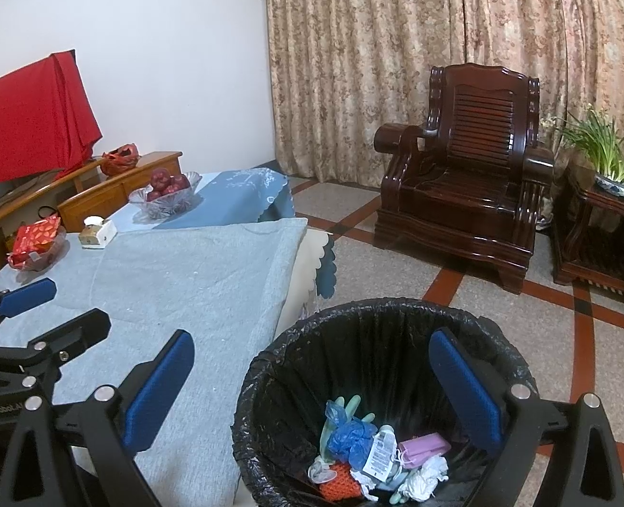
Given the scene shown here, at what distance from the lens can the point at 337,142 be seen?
7.686ft

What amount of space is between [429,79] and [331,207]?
3.659 feet

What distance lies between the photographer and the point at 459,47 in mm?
1327

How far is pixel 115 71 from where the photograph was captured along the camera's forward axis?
4.349 ft

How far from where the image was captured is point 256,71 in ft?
7.496

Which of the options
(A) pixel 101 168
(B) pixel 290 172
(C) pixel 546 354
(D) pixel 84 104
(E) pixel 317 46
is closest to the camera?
(C) pixel 546 354

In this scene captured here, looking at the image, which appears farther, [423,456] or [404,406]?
[404,406]

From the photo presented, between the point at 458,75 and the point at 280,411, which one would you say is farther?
the point at 458,75

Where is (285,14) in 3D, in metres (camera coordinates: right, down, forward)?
(-0.241, -2.148, 1.987)

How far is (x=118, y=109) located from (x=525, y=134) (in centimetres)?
251.5

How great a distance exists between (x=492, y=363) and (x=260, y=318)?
0.325 m

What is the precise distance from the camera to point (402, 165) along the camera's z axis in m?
1.326

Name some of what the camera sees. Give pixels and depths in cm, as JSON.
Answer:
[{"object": "black bag", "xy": [387, 322], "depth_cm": 40.4}]

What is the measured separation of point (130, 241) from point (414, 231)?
1.184 metres

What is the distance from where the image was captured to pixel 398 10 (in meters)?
1.462

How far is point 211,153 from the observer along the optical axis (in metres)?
2.213

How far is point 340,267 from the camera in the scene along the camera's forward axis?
143.3 centimetres

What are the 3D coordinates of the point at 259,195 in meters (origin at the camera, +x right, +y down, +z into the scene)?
(-0.201, -0.225, 1.105)
